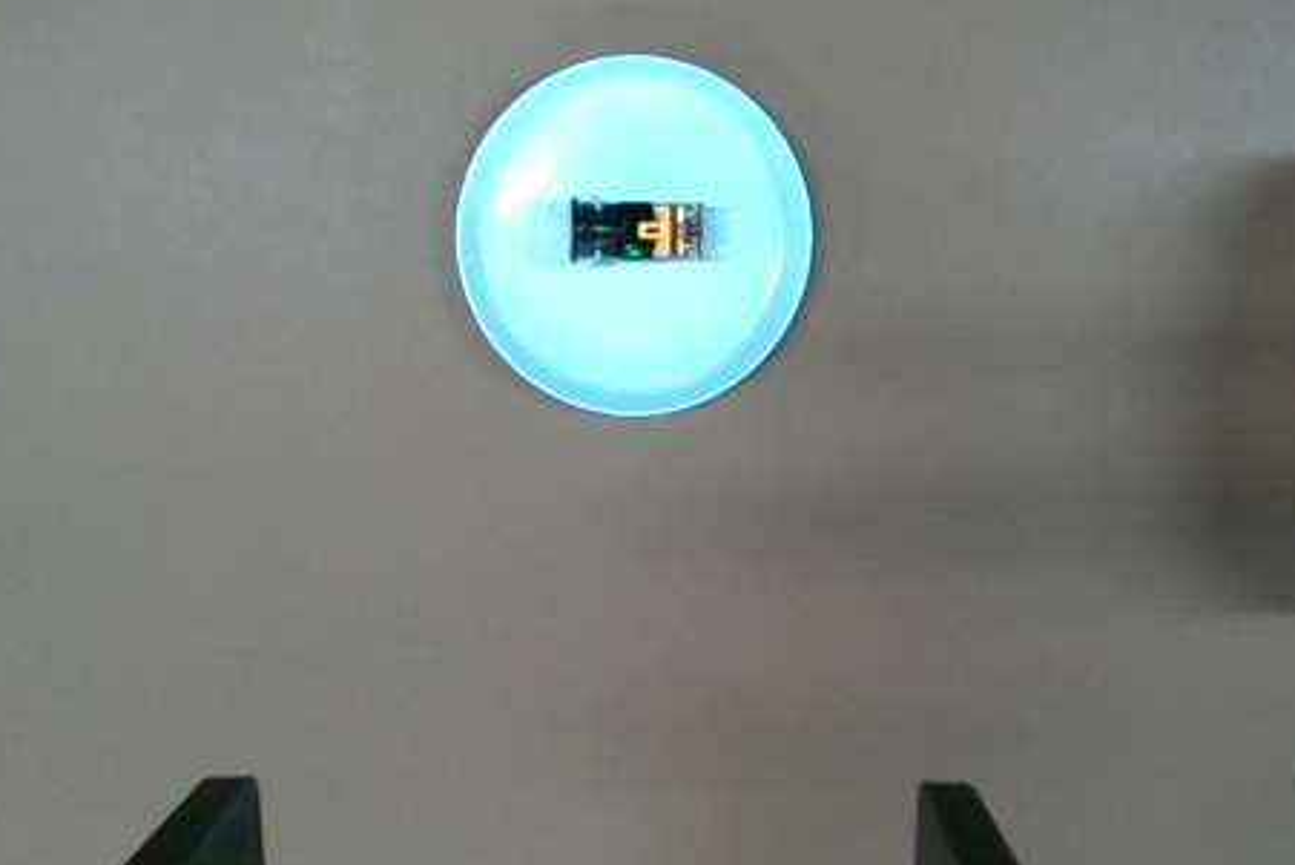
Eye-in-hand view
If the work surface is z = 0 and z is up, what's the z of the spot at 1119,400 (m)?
0.000 metres

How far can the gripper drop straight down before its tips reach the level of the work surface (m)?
0.455 metres

